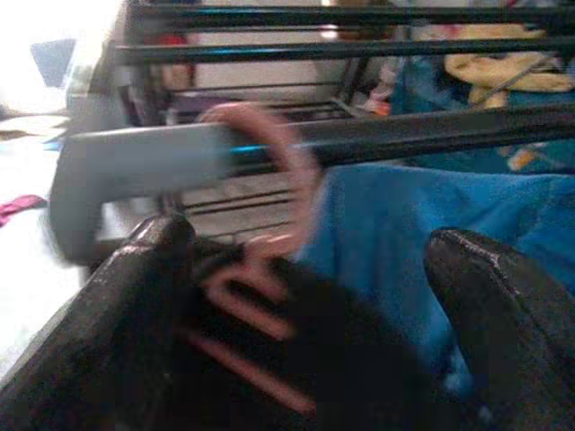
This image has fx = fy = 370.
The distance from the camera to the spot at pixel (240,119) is 4.9 inches.
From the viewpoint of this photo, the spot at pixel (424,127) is 6.3 inches away.
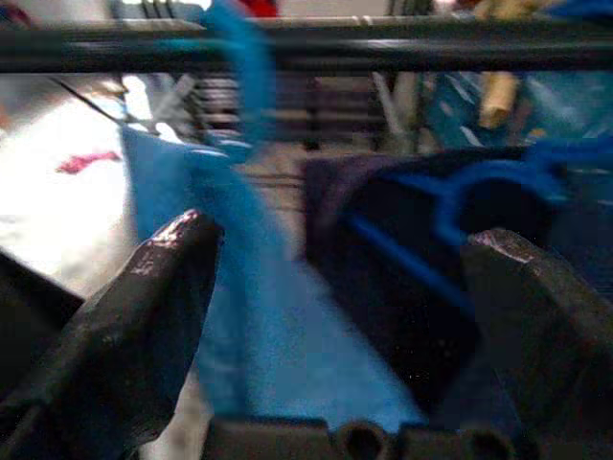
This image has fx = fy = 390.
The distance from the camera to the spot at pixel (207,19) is 5.6 inches.
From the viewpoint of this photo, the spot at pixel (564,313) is 2.6 inches away.
